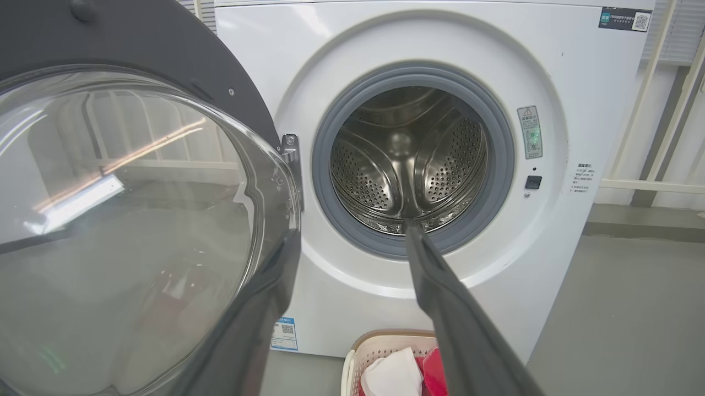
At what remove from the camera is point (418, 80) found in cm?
38.9

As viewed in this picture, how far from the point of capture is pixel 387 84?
1.306 feet

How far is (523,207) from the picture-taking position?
0.44m

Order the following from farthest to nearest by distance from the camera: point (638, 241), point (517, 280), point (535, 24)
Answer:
point (638, 241) → point (517, 280) → point (535, 24)

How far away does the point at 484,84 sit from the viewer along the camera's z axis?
1.245 ft

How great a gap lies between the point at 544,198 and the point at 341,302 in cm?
42.7

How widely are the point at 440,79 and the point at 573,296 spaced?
0.91 m

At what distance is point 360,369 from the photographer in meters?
0.50

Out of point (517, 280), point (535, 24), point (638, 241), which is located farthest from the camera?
point (638, 241)

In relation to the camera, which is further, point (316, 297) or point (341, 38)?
point (316, 297)

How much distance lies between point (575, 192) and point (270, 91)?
0.49 metres

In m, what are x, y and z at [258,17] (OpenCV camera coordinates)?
(-0.137, -0.280, 0.374)

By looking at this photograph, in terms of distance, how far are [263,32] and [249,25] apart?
23mm

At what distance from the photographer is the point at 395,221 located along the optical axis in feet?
1.69

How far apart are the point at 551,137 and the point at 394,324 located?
1.443ft

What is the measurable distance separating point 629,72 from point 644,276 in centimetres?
115.2

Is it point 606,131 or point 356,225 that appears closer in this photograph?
point 606,131

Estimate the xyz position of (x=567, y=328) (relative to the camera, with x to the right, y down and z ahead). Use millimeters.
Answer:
(611, 336, 743)

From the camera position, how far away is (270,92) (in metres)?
0.41

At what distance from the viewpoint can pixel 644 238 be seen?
3.656 ft

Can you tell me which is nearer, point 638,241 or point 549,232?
point 549,232

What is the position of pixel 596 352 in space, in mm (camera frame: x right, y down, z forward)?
(642, 375, 674)

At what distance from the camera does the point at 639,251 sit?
1.11m
